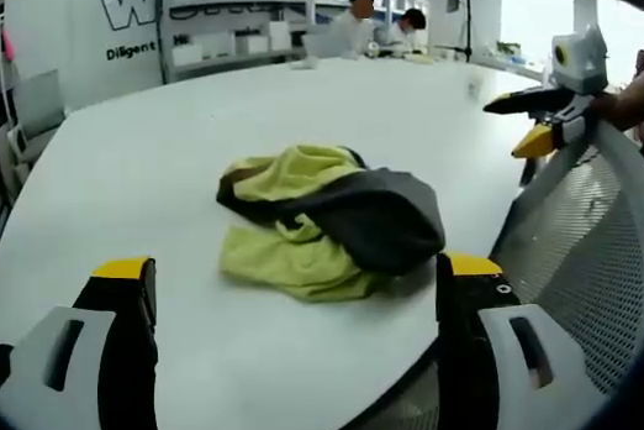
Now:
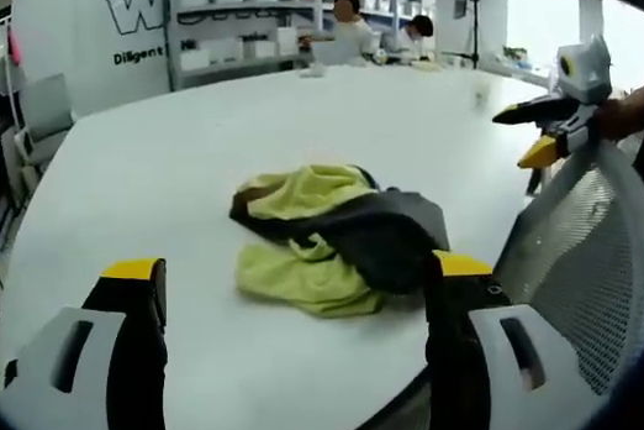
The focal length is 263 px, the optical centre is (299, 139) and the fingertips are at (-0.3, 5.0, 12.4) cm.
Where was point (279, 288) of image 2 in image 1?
[264, 271]
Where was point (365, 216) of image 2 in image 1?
[353, 194]
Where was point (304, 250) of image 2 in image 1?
[290, 231]
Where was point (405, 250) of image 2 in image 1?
[396, 229]
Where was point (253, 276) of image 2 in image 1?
[237, 258]
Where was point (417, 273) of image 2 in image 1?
[411, 256]
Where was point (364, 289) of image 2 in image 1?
[353, 270]
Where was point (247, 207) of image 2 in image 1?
[233, 189]
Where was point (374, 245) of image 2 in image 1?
[363, 225]
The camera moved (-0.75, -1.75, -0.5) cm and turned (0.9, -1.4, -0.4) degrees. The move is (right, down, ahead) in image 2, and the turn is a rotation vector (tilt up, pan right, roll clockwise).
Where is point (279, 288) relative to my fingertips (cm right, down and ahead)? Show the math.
Match in image 1: (264, 271)
Lens distortion: too large to triangulate
Depth ≈ 21.0 cm
Right of the camera ≈ -1.8 cm
Down from the camera ≈ 13.5 cm
Offset = (right, down, depth) - fingertips = (-1.8, 13.5, 21.0) - (-0.3, 5.0, 12.4) = (-1.5, 8.5, 8.6) cm
Between the fingers? no
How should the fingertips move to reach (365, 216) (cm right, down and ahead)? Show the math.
Match in image 1: (353, 194)
Lens distortion: too large to triangulate
Depth ≈ 22.4 cm
Right of the camera ≈ 5.9 cm
Down from the camera ≈ 7.0 cm
Offset = (right, down, depth) - fingertips = (5.9, 7.0, 22.4) - (-0.3, 5.0, 12.4) = (6.2, 2.0, 10.0) cm
Between the fingers? no
